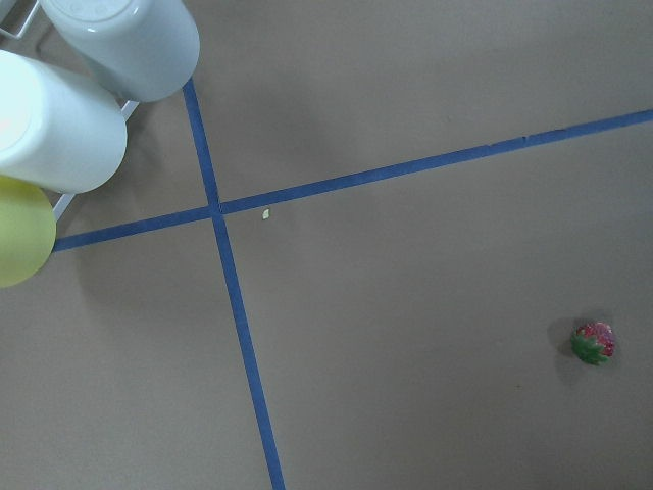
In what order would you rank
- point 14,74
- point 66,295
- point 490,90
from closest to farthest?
point 14,74, point 66,295, point 490,90

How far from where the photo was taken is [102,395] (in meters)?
0.38

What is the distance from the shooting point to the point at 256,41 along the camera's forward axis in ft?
1.28

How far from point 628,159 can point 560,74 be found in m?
0.09

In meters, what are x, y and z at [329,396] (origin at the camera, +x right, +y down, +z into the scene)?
(0.002, 0.122, 0.389)

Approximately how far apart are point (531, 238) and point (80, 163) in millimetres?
343

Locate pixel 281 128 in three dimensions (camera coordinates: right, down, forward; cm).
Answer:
(-3.8, -9.8, 39.0)

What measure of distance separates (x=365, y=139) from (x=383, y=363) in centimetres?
18.7

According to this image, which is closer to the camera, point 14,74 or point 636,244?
point 14,74

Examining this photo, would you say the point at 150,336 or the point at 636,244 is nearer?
the point at 150,336

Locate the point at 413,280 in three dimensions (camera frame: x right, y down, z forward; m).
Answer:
(0.072, 0.027, 0.395)

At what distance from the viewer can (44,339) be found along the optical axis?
37.5 cm

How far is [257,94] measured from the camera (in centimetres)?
38.9

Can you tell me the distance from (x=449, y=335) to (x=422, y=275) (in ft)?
0.18

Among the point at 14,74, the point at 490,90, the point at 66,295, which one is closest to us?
the point at 14,74

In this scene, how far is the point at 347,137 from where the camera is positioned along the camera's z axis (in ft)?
1.29

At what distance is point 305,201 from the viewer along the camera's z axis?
391mm

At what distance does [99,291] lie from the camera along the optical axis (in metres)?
0.38

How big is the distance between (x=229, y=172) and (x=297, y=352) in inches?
6.21

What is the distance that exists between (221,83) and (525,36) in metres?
0.26

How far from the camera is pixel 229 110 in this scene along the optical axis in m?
0.39

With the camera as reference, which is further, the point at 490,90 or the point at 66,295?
the point at 490,90

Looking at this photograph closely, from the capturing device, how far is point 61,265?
0.38 meters
